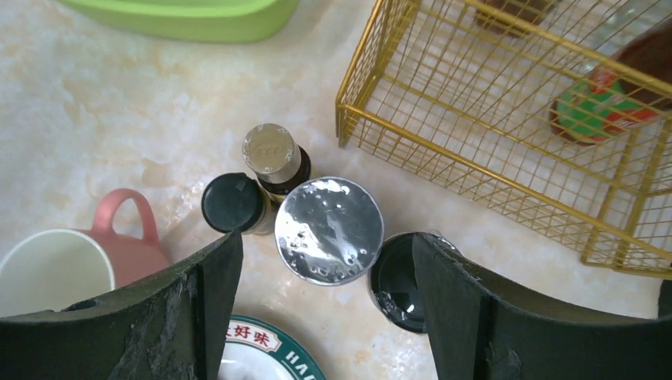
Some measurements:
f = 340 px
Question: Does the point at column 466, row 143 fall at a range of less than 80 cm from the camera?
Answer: Yep.

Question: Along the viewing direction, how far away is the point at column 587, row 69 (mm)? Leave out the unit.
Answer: 329

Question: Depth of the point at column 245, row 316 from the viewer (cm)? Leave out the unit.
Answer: 29.6

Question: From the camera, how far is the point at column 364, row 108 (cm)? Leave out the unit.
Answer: 34.1

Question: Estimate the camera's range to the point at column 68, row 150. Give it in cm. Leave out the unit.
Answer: 34.0

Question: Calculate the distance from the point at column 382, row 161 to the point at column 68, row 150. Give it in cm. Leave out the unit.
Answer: 31.4

